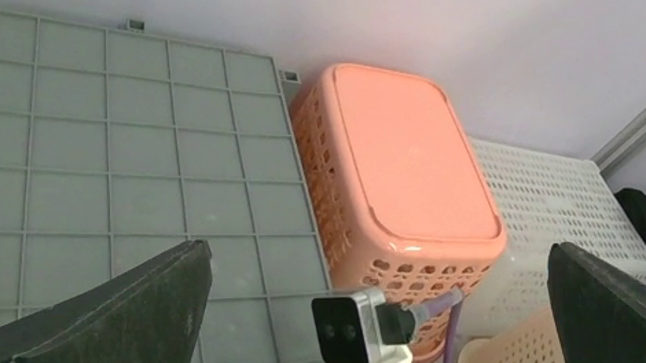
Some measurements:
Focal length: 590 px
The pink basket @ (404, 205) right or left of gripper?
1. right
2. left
1
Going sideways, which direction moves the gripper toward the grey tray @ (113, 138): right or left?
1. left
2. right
1
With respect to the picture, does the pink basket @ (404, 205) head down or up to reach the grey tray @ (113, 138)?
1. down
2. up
2
